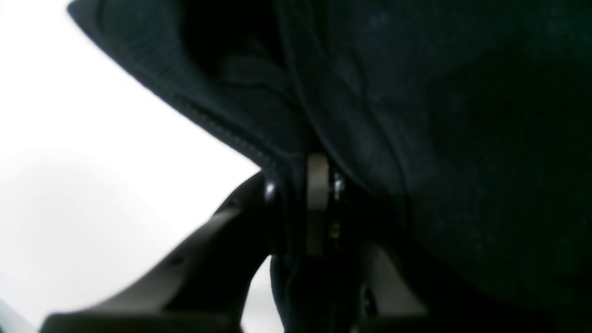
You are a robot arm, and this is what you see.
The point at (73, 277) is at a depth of 19.9 cm.
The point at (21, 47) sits 12.8 cm from the camera.
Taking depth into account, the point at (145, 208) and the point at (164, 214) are 1.2 cm apart.
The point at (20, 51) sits 12.9 cm from the camera.
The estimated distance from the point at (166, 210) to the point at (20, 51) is 11.3 cm.
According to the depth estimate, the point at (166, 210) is 14.4 cm from the camera.
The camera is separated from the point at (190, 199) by 13.8 cm.
